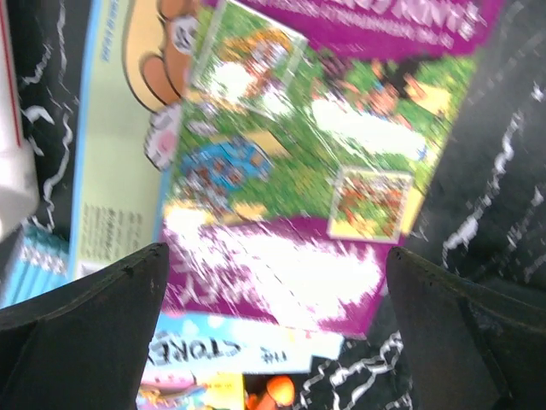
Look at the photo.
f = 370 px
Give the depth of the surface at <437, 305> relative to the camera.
100 mm.

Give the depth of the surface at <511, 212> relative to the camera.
249 mm.

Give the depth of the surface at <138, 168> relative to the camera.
201 mm.

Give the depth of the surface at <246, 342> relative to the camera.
247 mm.

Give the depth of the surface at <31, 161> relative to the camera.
214 mm.

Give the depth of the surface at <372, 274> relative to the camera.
206 mm.

